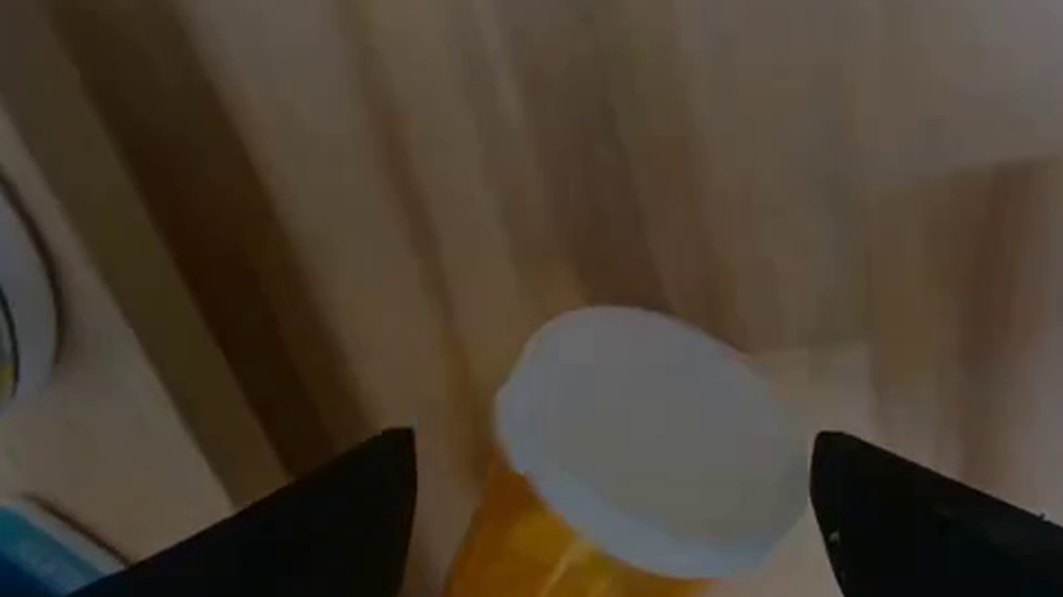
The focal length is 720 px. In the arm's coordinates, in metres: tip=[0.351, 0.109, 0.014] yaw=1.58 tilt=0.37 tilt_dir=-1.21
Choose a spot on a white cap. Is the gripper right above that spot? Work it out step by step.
White cap: at (613, 502)
Going straight down, the gripper lands at: (630, 471)
Offset right in the image ≈ 0.002 m
Offset up in the image ≈ 0.007 m (measured in the arm's xy plane; from this camera angle, the point appears below the landing spot)
Image right, in the arm's axes = (cos(yaw), sin(yaw)) = (cos(1.58), sin(1.58)) = (-0.009, 1.000)
Image up, in the arm's axes = (-sin(yaw), cos(yaw)) = (-1.000, -0.009)
Move = offset right * image right + offset up * image up = 0.002 * (-0.009, 1.000) + 0.007 * (-1.000, -0.009) = (-0.007, 0.002) m
Goal = tip + move = (0.351, 0.109) + (-0.007, 0.002) = (0.344, 0.111) m
Distance to move = sqrt((-0.007)^2 + 0.002^2) = 0.007 m
Lined up (within 0.02 m)? 0.007 < 0.02, so yes
